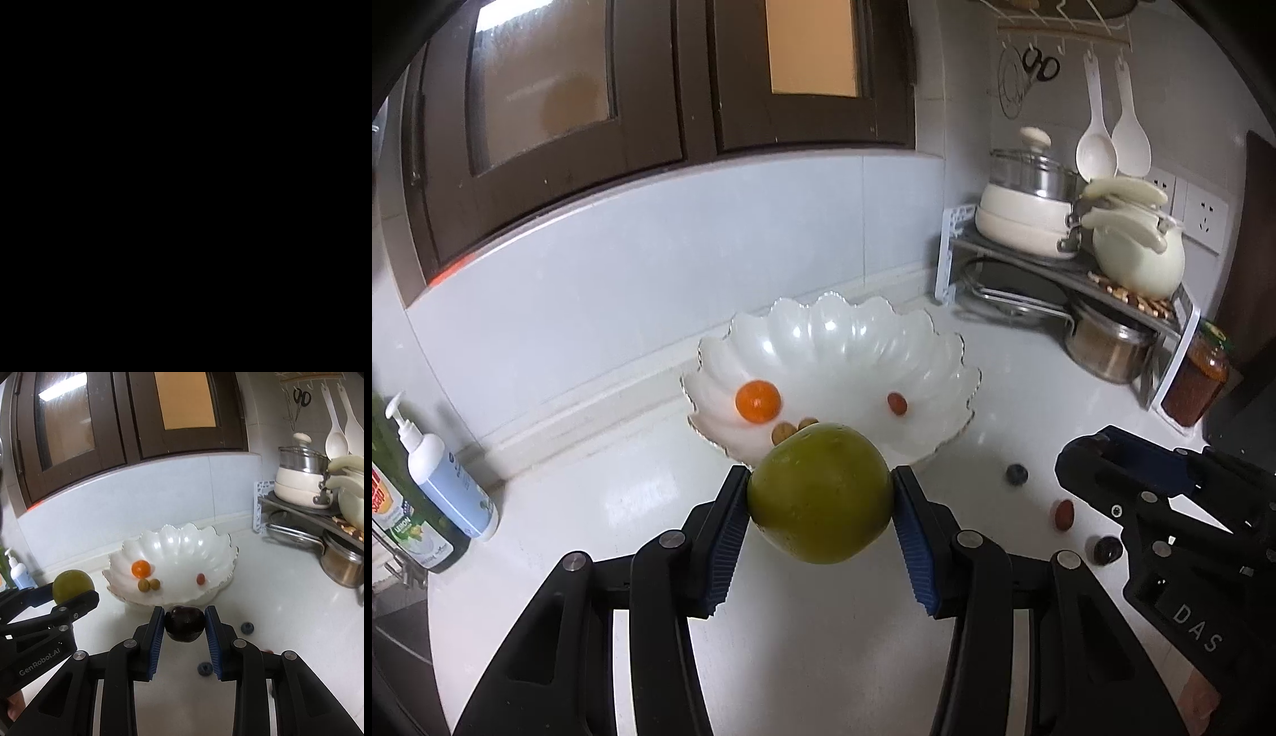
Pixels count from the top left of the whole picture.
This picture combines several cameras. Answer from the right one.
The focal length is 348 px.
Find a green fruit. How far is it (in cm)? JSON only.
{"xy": [821, 492], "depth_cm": 9.4}
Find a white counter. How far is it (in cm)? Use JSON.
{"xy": [824, 650], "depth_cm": 18.8}
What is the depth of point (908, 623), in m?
0.20
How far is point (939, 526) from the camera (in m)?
0.08
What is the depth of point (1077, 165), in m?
0.32
